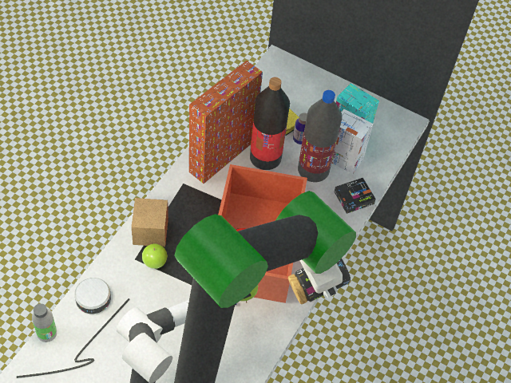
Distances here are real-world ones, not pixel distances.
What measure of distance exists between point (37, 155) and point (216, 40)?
0.861m

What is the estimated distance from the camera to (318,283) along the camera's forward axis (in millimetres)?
1646

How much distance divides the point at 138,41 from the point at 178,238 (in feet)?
4.641

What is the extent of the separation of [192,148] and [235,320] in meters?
0.461

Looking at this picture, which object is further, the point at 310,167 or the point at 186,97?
the point at 186,97

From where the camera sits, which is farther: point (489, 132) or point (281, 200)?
point (489, 132)

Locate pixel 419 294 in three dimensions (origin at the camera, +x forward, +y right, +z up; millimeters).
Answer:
(2890, 539, -340)

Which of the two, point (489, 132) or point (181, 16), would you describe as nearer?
point (489, 132)

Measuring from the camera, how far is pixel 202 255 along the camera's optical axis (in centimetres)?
132.1

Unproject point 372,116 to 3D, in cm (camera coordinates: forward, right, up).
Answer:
(237.9, 31.6, 20.4)

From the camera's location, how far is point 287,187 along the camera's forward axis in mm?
2273

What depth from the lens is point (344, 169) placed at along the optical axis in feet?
7.898

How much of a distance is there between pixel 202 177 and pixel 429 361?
38.90 inches

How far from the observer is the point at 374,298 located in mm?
2870

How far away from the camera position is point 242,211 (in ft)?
7.559

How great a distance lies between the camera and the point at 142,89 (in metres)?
3.307

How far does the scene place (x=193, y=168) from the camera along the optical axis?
2336mm
